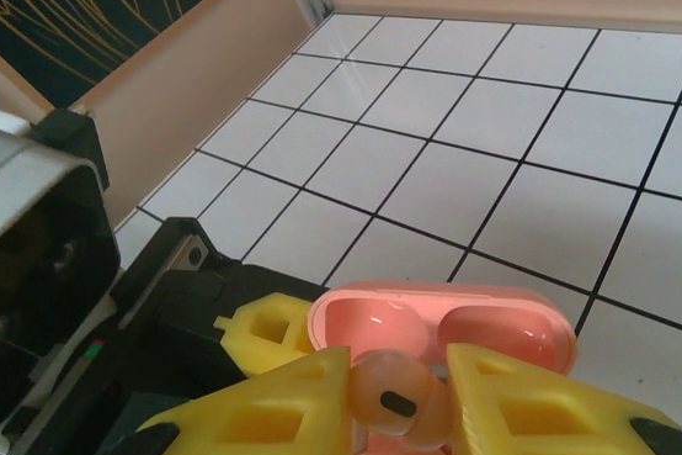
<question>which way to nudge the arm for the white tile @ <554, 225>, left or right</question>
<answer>Right.</answer>
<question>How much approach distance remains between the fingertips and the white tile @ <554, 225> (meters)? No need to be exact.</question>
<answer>0.26 m.</answer>
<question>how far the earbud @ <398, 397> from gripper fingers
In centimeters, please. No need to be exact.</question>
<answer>1 cm.</answer>
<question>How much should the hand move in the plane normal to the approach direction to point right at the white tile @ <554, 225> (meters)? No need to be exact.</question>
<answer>0.13 m right / 0.12 m down.</answer>
